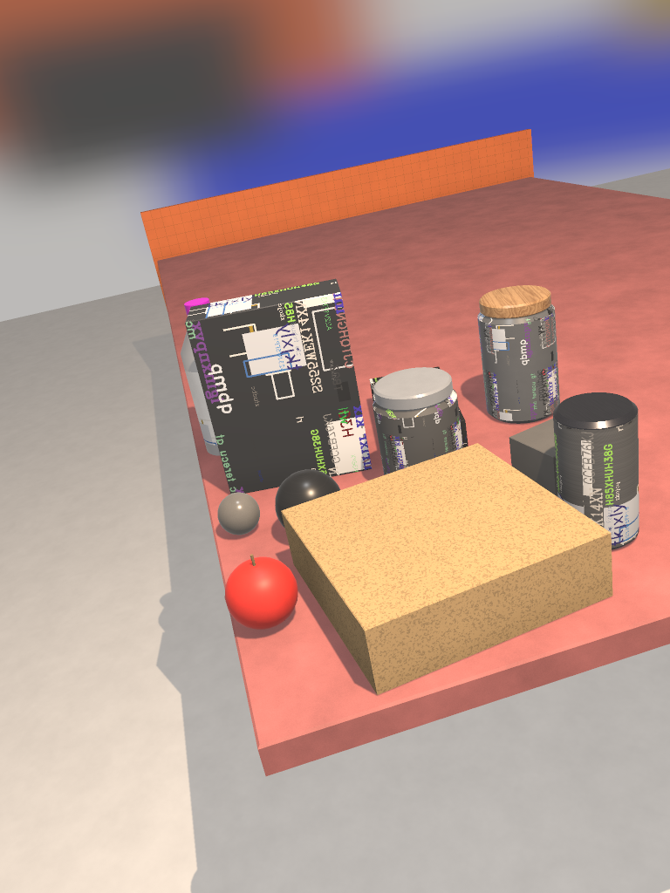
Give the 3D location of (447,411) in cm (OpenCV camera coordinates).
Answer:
(10.9, -3.4, 75.0)

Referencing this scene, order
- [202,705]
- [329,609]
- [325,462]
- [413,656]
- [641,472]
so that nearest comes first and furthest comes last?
[413,656]
[329,609]
[641,472]
[325,462]
[202,705]

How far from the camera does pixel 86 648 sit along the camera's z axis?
67.91 inches

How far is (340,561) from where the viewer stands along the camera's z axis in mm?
610

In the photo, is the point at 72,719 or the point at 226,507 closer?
the point at 226,507

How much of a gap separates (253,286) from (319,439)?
3.292 feet

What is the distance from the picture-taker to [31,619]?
1.86 metres

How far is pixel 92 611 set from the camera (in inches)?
72.79

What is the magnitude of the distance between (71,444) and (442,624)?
2509 mm

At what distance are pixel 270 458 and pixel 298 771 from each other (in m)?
0.71

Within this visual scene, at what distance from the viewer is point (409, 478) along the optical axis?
711 millimetres

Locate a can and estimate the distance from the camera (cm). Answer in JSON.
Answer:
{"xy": [599, 460], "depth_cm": 62.1}

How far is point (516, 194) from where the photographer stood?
2223 millimetres

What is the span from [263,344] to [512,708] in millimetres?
879

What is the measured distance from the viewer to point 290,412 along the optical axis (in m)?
0.83

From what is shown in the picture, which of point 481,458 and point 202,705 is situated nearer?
point 481,458

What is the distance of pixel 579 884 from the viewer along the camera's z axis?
3.472 feet

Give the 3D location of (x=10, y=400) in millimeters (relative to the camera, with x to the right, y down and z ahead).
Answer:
(-1427, -202, 3430)
